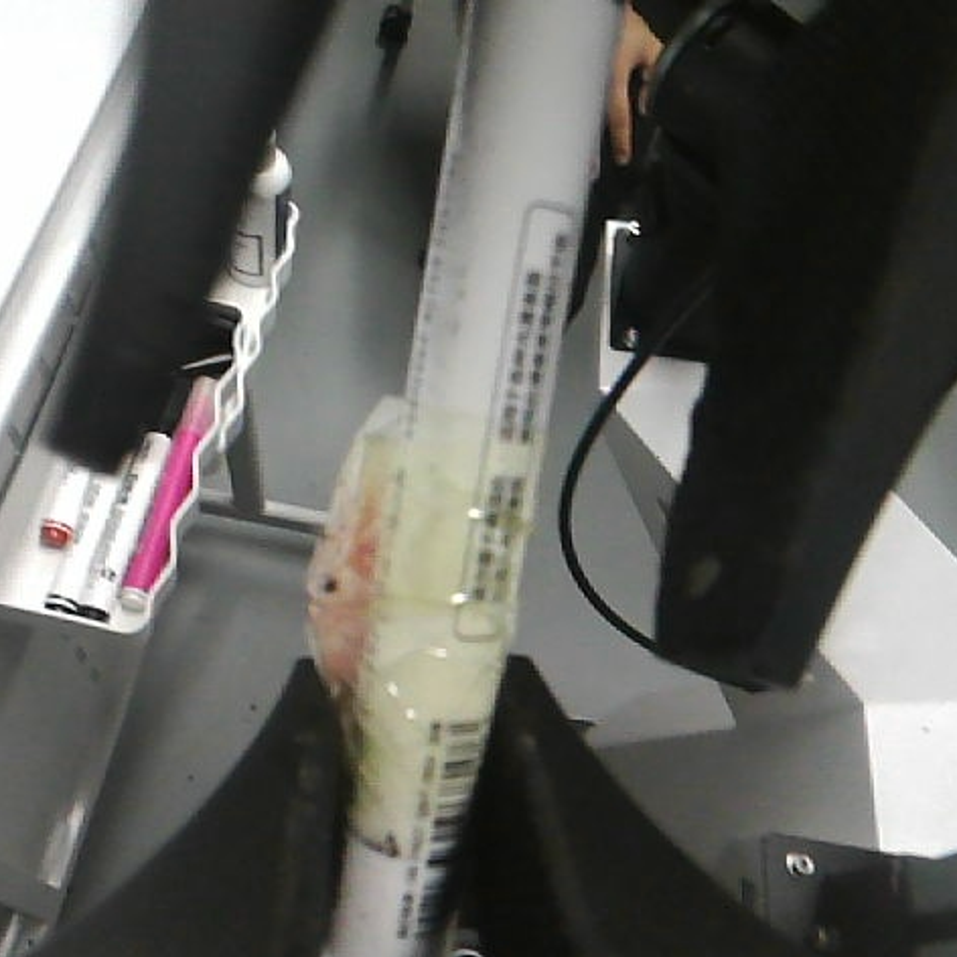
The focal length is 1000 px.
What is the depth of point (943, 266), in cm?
9.4
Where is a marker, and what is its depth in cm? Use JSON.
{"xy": [132, 505], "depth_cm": 50.4}
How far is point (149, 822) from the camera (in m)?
1.05
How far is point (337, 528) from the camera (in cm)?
9.4
